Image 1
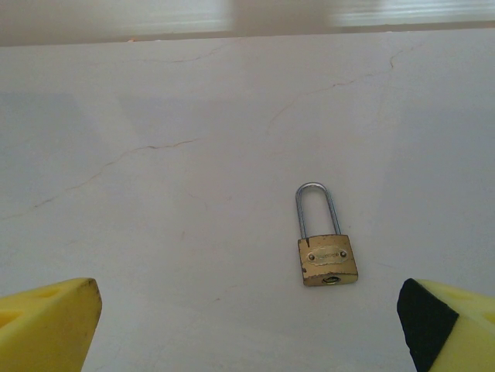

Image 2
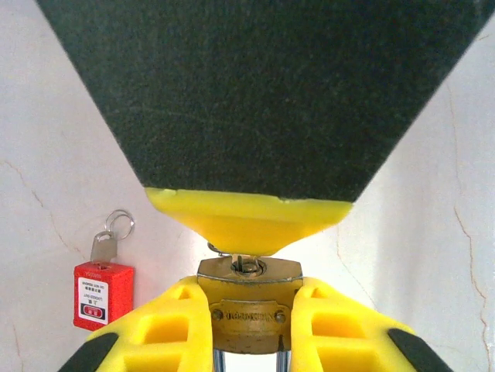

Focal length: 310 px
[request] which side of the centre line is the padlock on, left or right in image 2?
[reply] left
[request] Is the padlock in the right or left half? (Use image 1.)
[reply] right
